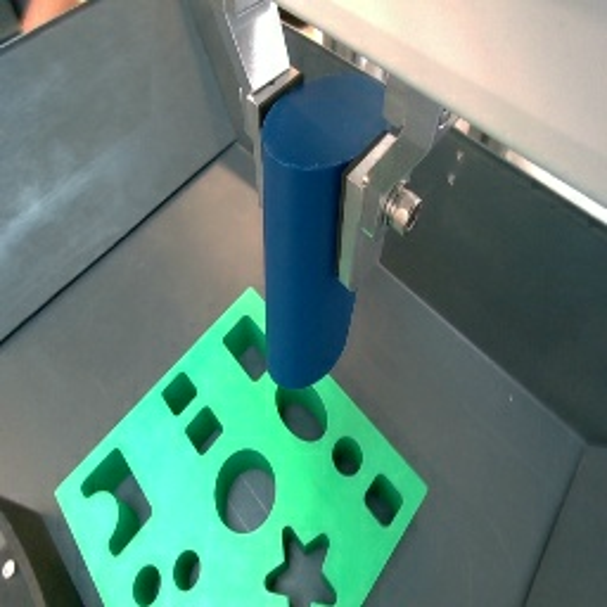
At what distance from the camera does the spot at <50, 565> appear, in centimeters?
30.7
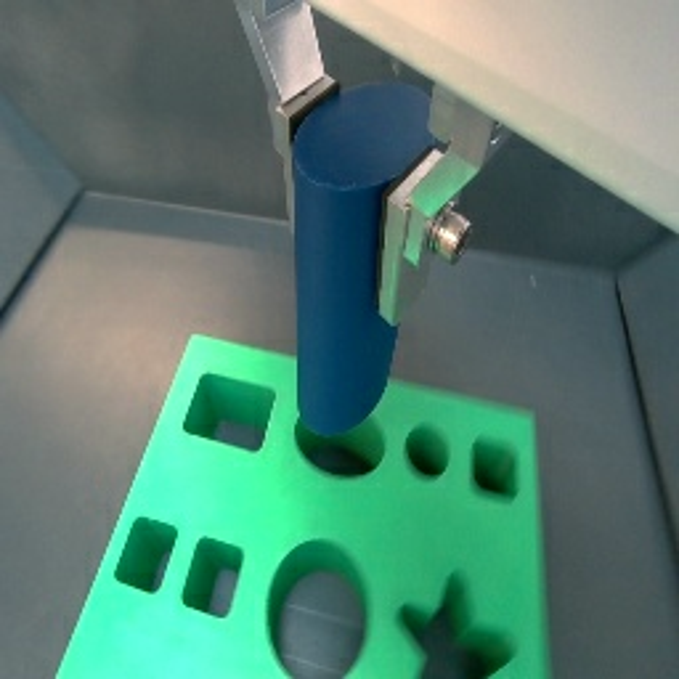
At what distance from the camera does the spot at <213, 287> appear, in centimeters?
37.2
